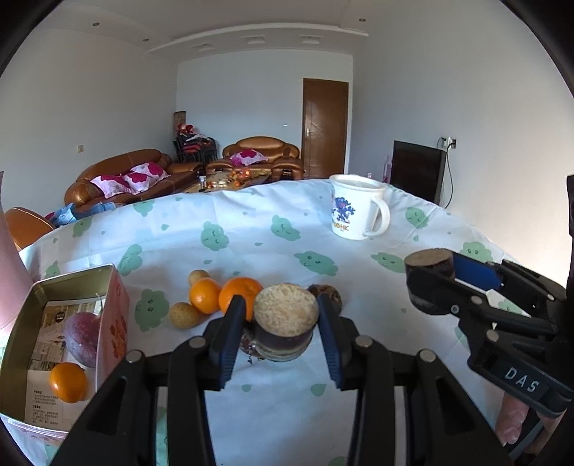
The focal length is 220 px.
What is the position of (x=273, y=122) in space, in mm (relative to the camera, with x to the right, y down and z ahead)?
(-129, -2350, 3736)

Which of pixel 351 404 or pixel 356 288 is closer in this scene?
pixel 351 404

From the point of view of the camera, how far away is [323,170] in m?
4.178

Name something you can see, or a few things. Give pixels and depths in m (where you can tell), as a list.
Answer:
- purple fruit (81, 339)
- open tin box (21, 337)
- orange (68, 382)
- dark wrinkled fruit (336, 297)
- white mug (355, 210): 0.333 m

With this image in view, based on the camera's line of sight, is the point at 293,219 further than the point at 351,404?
Yes

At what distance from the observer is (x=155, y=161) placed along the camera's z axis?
2.842 meters

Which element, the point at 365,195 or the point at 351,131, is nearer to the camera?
the point at 365,195

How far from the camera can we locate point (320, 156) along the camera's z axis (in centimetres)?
405.5

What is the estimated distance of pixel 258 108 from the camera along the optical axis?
3.600 meters

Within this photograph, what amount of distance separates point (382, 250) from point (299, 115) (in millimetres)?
4174

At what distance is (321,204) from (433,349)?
337mm

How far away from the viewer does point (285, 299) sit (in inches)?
4.52

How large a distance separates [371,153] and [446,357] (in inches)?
131.11

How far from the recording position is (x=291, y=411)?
12.6 centimetres

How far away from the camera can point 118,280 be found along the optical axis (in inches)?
7.72

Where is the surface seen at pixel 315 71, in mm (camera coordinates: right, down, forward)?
(668, -3370, 3210)

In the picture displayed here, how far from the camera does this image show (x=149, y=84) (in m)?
2.518

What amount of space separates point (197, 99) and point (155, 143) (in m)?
1.303
